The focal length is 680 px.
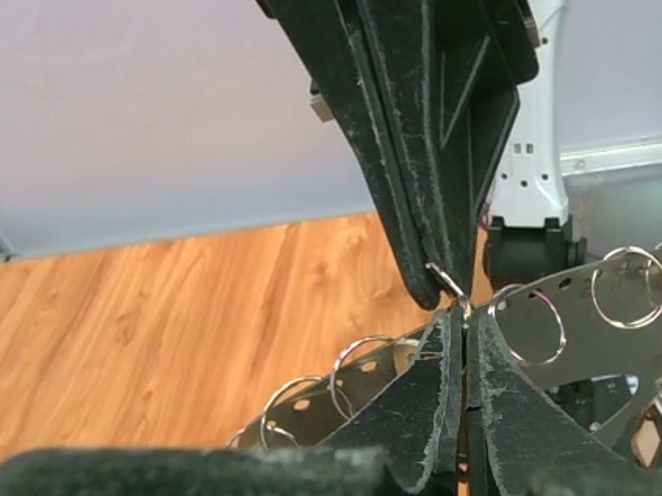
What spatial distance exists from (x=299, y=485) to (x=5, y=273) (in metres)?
1.063

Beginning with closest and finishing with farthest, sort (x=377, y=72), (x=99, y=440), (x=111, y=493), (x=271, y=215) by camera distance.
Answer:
1. (x=111, y=493)
2. (x=377, y=72)
3. (x=99, y=440)
4. (x=271, y=215)

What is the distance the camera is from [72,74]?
2.962ft

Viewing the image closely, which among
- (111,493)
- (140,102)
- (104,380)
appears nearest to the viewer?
(111,493)

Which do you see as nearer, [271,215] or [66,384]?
[66,384]

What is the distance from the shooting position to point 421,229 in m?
0.167

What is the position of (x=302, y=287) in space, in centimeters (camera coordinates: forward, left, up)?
(81.8, 2.9, -4.6)

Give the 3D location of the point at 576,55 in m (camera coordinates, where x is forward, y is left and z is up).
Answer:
(0.785, -0.298, 0.236)

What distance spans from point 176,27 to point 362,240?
33.1cm

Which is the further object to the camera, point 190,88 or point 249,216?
point 249,216

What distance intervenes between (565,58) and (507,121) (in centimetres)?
66.0

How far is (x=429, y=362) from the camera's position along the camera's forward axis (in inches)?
4.49

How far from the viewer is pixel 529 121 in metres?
0.530

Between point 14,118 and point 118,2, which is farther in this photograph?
point 14,118

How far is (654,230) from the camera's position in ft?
2.361

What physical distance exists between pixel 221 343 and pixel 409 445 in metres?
0.718

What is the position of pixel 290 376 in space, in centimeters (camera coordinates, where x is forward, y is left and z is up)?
(71.9, 3.8, -13.2)

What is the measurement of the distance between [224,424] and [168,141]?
1.366ft

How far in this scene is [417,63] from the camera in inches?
6.40

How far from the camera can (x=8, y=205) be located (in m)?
1.050

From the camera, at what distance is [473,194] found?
187 millimetres

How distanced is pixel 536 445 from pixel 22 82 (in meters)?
0.954

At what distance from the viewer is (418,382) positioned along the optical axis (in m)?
0.104
